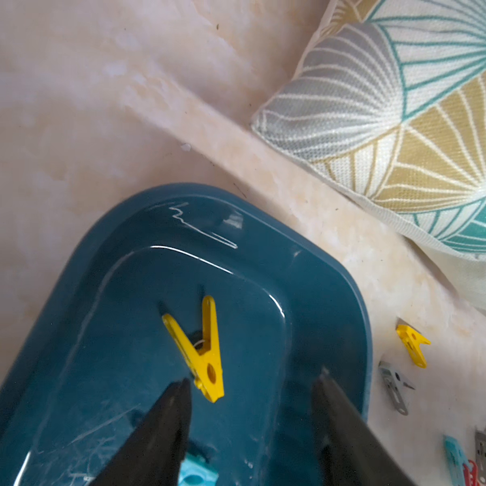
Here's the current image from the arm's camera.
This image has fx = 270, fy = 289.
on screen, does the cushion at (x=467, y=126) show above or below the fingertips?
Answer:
above
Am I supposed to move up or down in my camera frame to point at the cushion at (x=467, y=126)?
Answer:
up
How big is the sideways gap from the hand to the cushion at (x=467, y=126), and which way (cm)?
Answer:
right by 11.3
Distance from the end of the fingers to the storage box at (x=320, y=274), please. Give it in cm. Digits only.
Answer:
8.5
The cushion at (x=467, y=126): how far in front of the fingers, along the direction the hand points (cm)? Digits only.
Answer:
8.9
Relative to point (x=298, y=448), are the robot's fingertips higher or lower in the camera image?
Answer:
higher
